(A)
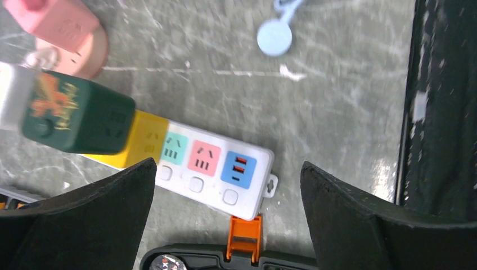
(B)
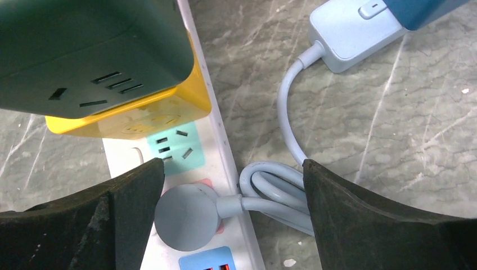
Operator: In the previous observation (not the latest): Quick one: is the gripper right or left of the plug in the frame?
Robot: right
